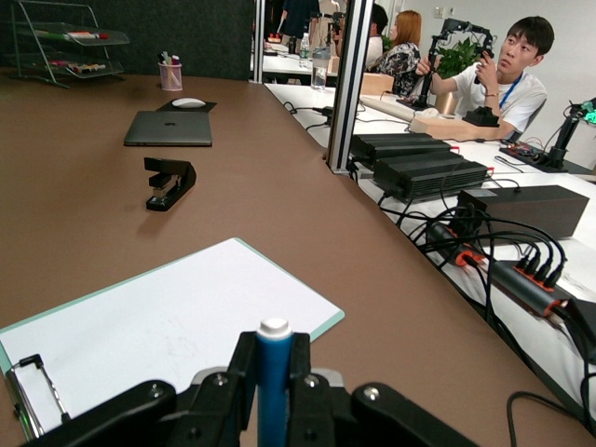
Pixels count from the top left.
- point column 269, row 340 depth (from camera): 5.5 in
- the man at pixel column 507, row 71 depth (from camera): 69.1 in
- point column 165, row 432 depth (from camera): 4.1 in
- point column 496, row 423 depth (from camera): 13.1 in
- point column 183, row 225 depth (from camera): 22.8 in
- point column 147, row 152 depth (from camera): 33.3 in
